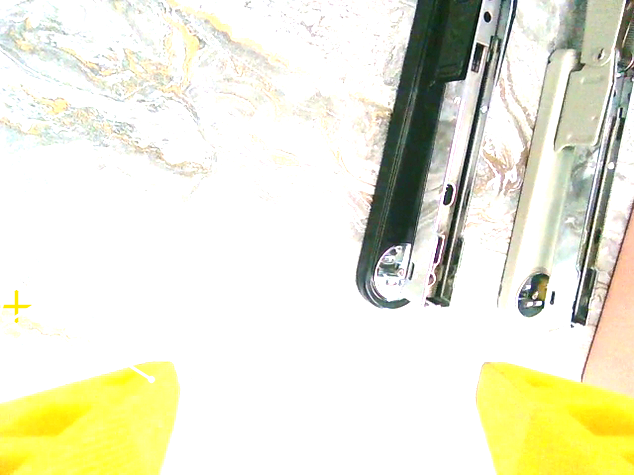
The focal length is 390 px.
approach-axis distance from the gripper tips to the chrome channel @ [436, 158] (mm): 92
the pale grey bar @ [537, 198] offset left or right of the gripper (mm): 114 to the right
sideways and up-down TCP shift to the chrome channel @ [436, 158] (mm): 45 to the right / 32 up
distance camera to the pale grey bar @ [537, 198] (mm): 210
